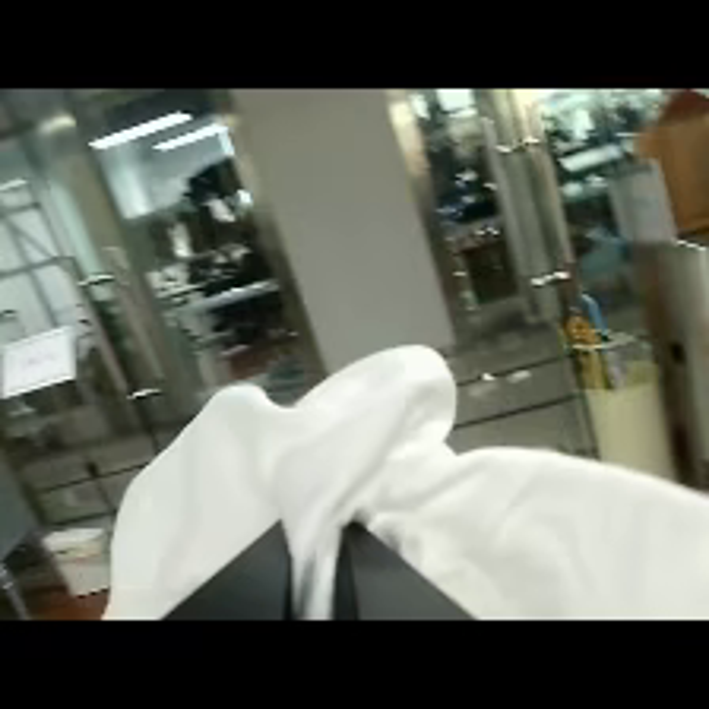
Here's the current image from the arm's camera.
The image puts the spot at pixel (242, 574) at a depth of 6 inches.
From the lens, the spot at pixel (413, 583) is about 6 inches away.
